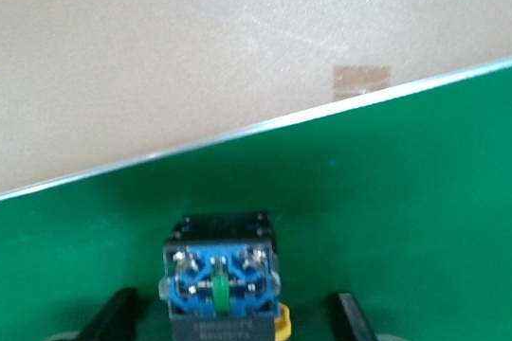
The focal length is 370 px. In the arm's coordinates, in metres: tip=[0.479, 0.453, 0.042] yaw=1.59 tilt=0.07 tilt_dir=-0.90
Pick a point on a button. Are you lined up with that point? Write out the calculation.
Button: at (219, 297)
Where the gripper would land: (238, 304)
Gap right in the picture ≈ 0.000 m
Gap up in the picture ≈ 0.029 m
Picture right, in the arm's axes = (cos(yaw), sin(yaw)) = (cos(1.59), sin(1.59)) = (-0.019, 1.000)
Picture up, in the arm's axes = (-sin(yaw), cos(yaw)) = (-1.000, -0.019)
Move = gap right × picture right + gap up × picture up = 0.000 × (-0.019, 1.000) + 0.029 × (-1.000, -0.019) = (-0.029, -0.001) m
New position = tip + move = (0.479, 0.453) + (-0.029, -0.001) = (0.450, 0.452) m
Distance to move = √((-0.029)² + (-0.001)²) = 0.029 m
Lined up (within 0.02 m)? 0.029 ≥ 0.02, so no
